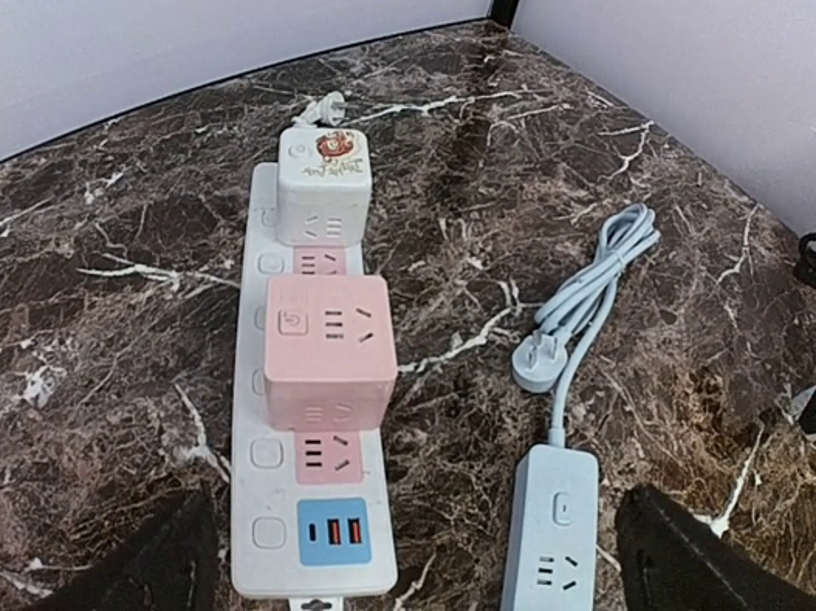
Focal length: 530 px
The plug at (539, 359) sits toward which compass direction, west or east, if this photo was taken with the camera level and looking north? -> East
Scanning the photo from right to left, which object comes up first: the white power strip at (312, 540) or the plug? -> The plug
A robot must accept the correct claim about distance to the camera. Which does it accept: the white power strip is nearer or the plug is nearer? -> The white power strip is nearer
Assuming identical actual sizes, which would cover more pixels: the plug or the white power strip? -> The white power strip
